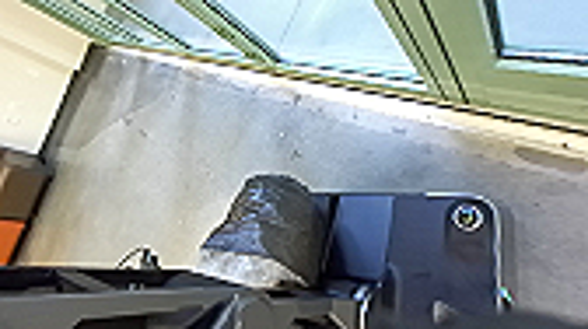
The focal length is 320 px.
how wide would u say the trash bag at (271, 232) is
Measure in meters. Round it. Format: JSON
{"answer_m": 0.24}
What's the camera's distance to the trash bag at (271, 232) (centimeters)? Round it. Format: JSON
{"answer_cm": 71}
